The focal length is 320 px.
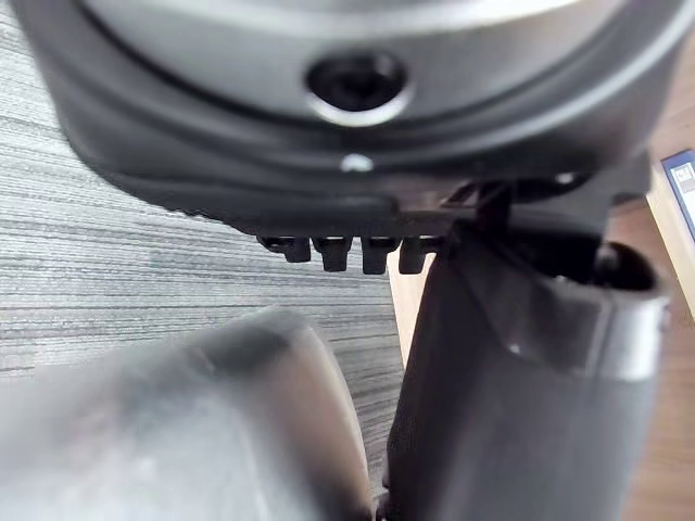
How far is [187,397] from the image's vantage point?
6.1 centimetres

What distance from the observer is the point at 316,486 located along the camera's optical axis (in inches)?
2.36

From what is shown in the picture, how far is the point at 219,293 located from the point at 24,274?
0.202 meters

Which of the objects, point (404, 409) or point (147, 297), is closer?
point (404, 409)

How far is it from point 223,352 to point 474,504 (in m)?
0.095

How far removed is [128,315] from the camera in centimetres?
39.3

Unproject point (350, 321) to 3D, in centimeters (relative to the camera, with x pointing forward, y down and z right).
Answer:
(60.0, 8.1, -2.1)

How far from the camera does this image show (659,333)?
0.143 ft

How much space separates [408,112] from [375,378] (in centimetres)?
60.6

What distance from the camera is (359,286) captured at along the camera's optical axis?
2.064ft

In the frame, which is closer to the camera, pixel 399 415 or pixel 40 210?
pixel 399 415

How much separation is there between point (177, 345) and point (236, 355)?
0.087ft

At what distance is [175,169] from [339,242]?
7.8cm

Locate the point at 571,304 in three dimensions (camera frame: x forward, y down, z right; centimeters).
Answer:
(4.2, 0.3, 2.7)

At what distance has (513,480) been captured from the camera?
47mm

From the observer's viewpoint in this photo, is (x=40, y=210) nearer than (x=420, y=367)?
No

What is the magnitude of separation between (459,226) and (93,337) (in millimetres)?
453

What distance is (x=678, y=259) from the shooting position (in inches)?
13.94

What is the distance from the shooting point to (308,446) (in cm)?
6.2

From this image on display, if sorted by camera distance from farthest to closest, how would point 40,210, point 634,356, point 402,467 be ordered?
point 40,210
point 402,467
point 634,356

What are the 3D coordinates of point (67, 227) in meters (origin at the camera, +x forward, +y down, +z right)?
(0.373, -0.060, -0.341)

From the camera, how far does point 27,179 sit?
0.358 meters

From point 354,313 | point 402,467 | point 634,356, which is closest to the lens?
point 634,356
